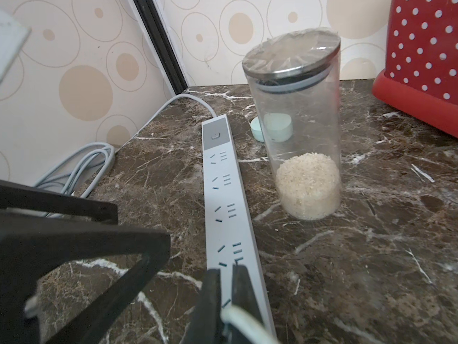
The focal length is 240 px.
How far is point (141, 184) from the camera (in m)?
0.368
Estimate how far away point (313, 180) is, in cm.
20.7
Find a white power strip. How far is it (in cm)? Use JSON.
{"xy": [231, 241], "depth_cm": 21.3}
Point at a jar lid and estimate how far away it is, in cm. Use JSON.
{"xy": [295, 54], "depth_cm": 15.8}
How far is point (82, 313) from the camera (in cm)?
9.9
